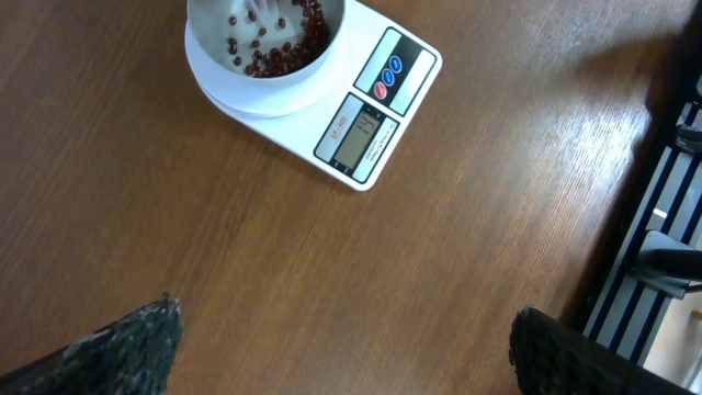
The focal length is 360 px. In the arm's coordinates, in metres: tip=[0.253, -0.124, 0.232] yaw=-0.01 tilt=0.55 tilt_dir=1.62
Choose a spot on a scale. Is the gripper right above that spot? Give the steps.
Scale: pixel (335, 119)
Where the gripper would land: (357, 256)
Gap right in the picture ~ -0.022 m
Gap up in the picture ~ 0.126 m
Picture right, in the arm's axes = (cos(yaw), sin(yaw)) = (cos(-0.01), sin(-0.01)) = (1.000, -0.010)
Picture up, in the arm's axes = (-sin(yaw), cos(yaw)) = (0.010, 1.000)
Move = gap right * picture right + gap up * picture up = -0.022 * (1.000, -0.010) + 0.126 * (0.010, 1.000) = (-0.021, 0.126) m
New position = tip + move = (0.253, -0.124) + (-0.021, 0.126) = (0.232, 0.002) m
Distance to move = sqrt((-0.021)**2 + 0.126**2) = 0.128 m
Lined up (within 0.02 m)? 0.128 >= 0.02, so no
